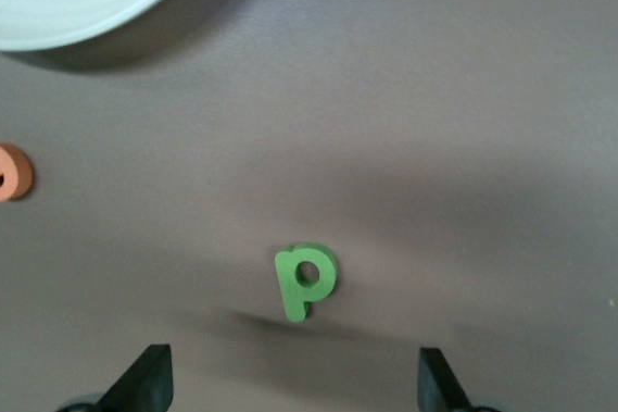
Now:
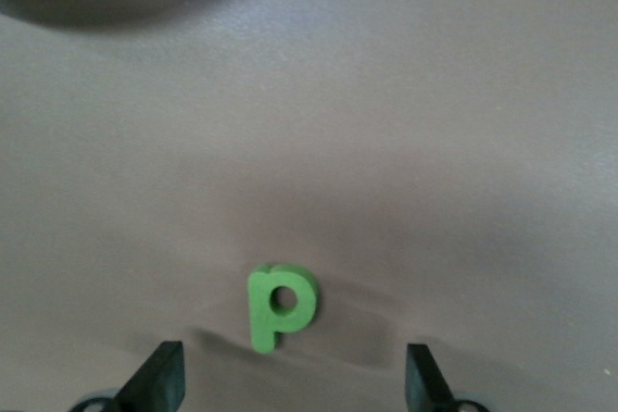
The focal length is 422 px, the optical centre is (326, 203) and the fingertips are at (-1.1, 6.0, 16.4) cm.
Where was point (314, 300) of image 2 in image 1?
[334, 272]
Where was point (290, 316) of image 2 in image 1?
[315, 287]
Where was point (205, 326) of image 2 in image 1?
[244, 304]
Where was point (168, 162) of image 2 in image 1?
[194, 169]
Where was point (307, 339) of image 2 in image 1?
[333, 305]
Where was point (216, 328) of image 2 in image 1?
[254, 305]
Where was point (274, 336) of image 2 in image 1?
[304, 306]
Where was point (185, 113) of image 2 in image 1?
[202, 126]
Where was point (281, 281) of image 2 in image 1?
[303, 257]
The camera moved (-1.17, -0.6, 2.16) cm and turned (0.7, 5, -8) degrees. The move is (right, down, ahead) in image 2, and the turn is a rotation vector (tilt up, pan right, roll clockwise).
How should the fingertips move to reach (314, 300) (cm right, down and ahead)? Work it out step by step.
Same point in image 1: (334, 272)
Lens distortion: small
Without the rotation = (334, 272) rotated by (-0.7, -5, 8) degrees = (287, 275)
Parallax in x = 287 - 314 = -27 px
Pixels from centre = 287 - 326 = -39 px
Depth = (focal length * move right - pixels from centre * move ahead) / parallax = (422 * (-1.17) - (-39) * 2.16) / (-27) = (-493.74 - (-84.24)) / (-27) = -409.5 / (-27) = 15.2 cm
Right of the camera = (x - centre x) * depth / focal length = (314 - 326) * 15.2 / 422 = -0.4 cm
Down from the camera = (y - centre y) * depth / focal length = (300 - 203) * 15.2 / 422 = 3.5 cm
Offset = (right, down, depth) - fingertips = (-0.4, 3.5, 15.2) - (-1.1, 6.0, 16.4) = (0.7, -2.5, -1.2) cm
Between the fingers? no
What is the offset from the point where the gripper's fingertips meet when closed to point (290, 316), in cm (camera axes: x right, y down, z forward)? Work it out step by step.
Same point in image 1: (315, 287)
Lens distortion: small
Without the rotation = (315, 287) rotated by (-0.7, -5, 8) degrees = (266, 288)
Parallax in y = 288 - 316 = -28 px
Pixels from centre = 288 - 203 = 85 px
Depth = (focal length * move down - pixels from centre * move ahead) / parallax = (422 * (-0.6) - 85 * 2.16) / (-28) = (-253.2 - 183.6) / (-28) = -436.8 / (-28) = 15.6 cm
Right of the camera = (x - centre x) * depth / focal length = (290 - 326) * 15.6 / 422 = -1.3 cm
Down from the camera = (y - centre y) * depth / focal length = (316 - 203) * 15.6 / 422 = 4.2 cm
Offset = (right, down, depth) - fingertips = (-1.3, 4.2, 15.6) - (-1.1, 6.0, 16.4) = (-0.2, -1.8, -0.8) cm
Between the fingers? no
